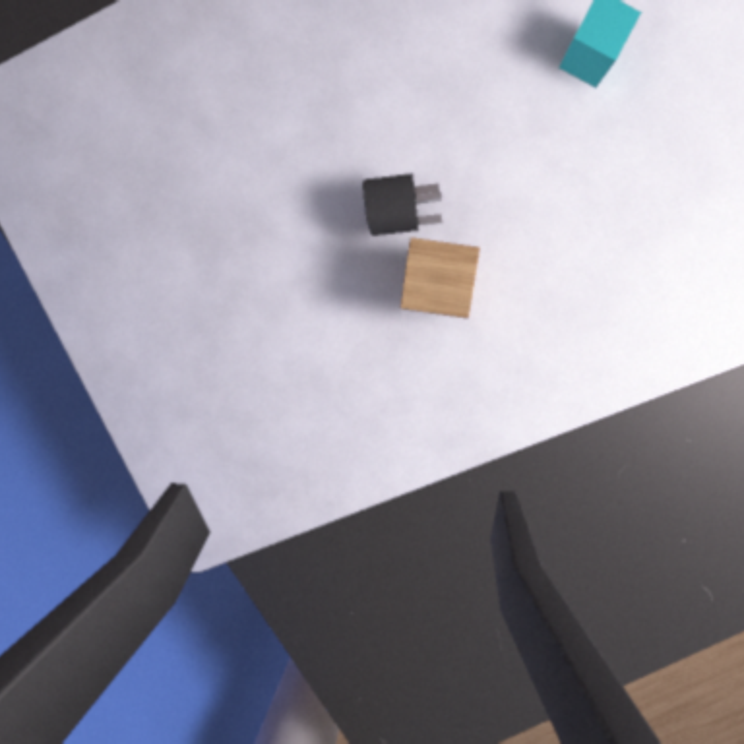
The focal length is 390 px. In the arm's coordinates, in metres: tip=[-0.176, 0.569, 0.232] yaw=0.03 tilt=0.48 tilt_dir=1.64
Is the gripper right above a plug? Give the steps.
Plug: at (398, 204)
Going straight down, the gripper lands at: (401, 384)
Error right in the image ≈ -0.001 m
Error up in the image ≈ 0.132 m
Image right, in the arm's axes = (cos(yaw), sin(yaw)) = (cos(0.03), sin(0.03)) = (1.000, 0.030)
Image up, in the arm's axes = (-sin(yaw), cos(yaw)) = (-0.030, 1.000)
Move = error right × image right + error up × image up = -0.001 × (1.000, 0.030) + 0.132 × (-0.030, 1.000) = (-0.005, 0.132) m
Goal = tip + move = (-0.176, 0.569) + (-0.005, 0.132) = (-0.181, 0.701) m
Distance to move = √((-0.005)² + 0.132²) = 0.132 m
Lined up (within 0.02 m)? 0.132 ≥ 0.02, so no
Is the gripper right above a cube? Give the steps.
Cube: at (440, 278)
Going straight down, the gripper lands at: (401, 384)
Error right in the image ≈ 0.029 m
Error up in the image ≈ 0.081 m
Image right, in the arm's axes = (cos(yaw), sin(yaw)) = (cos(0.03), sin(0.03)) = (1.000, 0.030)
Image up, in the arm's axes = (-sin(yaw), cos(yaw)) = (-0.030, 1.000)
Move = error right × image right + error up × image up = 0.029 × (1.000, 0.030) + 0.081 × (-0.030, 1.000) = (0.027, 0.082) m
Goal = tip + move = (-0.176, 0.569) + (0.027, 0.082) = (-0.149, 0.651) m
Distance to move = √(0.027² + 0.082²) = 0.086 m
Lined up (within 0.02 m)? 0.086 ≥ 0.02, so no
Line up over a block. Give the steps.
Block: at (599, 39)
Going straight down, the gripper lands at: (401, 384)
Error right in the image ≈ 0.130 m
Error up in the image ≈ 0.237 m
Image right, in the arm's axes = (cos(yaw), sin(yaw)) = (cos(0.03), sin(0.03)) = (1.000, 0.030)
Image up, in the arm's axes = (-sin(yaw), cos(yaw)) = (-0.030, 1.000)
Move = error right × image right + error up × image up = 0.130 × (1.000, 0.030) + 0.237 × (-0.030, 1.000) = (0.123, 0.241) m
Goal = tip + move = (-0.176, 0.569) + (0.123, 0.241) = (-0.053, 0.810) m
Distance to move = √(0.123² + 0.241²) = 0.271 m
Lined up to begin with (within 0.02 m)? 0.271 ≥ 0.02, so no
